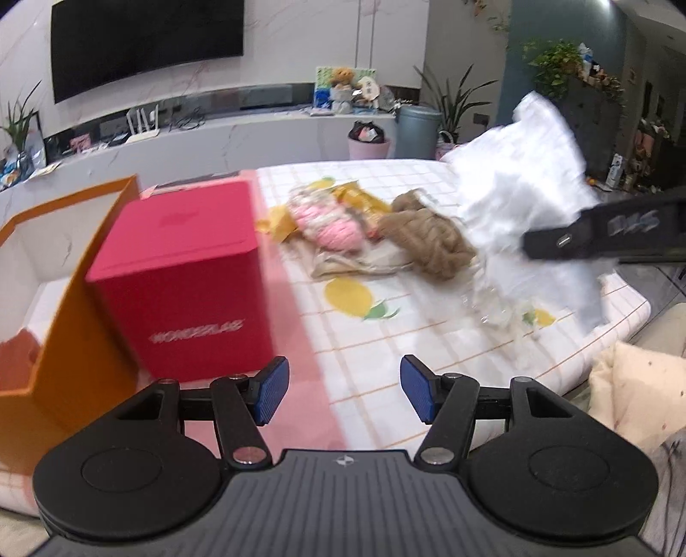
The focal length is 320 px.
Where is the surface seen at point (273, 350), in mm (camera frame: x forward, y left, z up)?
(240, 54, -48)

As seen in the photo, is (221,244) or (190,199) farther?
(190,199)

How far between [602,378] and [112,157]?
1947 mm

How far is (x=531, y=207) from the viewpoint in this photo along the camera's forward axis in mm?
150

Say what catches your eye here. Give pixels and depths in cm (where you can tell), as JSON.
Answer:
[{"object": "red cube box marked WONDERLAB", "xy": [184, 274], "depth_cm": 16.8}, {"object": "cream cushion", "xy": [643, 385]}, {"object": "open orange box", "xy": [64, 308]}, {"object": "pink mat", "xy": [304, 342], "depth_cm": 27.4}, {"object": "beige cloth", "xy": [351, 265], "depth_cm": 33.9}, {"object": "brown braided plush", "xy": [428, 240], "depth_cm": 31.6}]

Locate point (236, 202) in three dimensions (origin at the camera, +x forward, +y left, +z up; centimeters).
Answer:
(22.4, 8.0, 6.3)

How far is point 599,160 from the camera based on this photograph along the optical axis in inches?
89.83

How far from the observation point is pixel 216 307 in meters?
0.190

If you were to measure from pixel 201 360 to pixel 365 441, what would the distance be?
13.2 centimetres

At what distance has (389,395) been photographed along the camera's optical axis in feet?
0.782

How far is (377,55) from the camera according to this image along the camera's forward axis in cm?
158.5

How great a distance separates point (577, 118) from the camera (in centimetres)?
192.4

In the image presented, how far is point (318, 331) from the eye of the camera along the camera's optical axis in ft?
0.937

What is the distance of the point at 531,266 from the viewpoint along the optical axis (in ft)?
0.505

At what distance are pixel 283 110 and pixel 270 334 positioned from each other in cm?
178.4

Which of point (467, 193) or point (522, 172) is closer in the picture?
point (522, 172)

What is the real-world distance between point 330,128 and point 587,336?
162.6 cm
